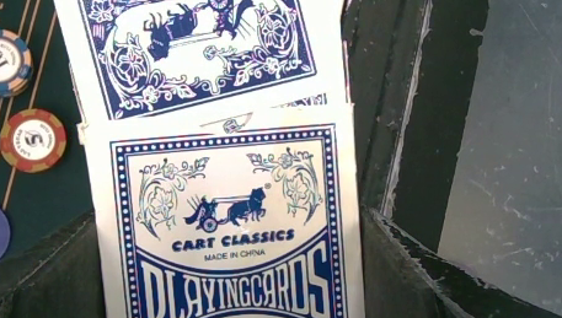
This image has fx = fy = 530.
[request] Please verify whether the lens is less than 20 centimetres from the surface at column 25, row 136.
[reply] Nope.
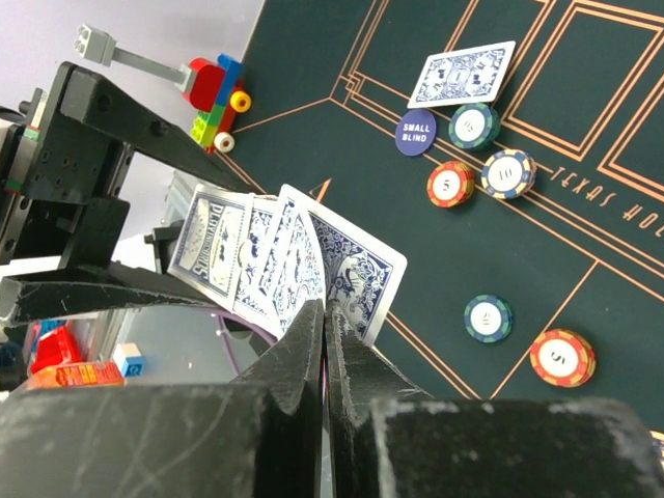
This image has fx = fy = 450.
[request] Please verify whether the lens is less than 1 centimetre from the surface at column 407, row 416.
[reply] Nope.
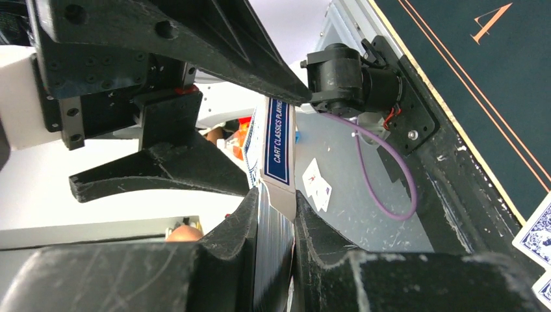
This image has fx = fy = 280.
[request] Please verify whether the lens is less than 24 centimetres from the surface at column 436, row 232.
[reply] Nope.
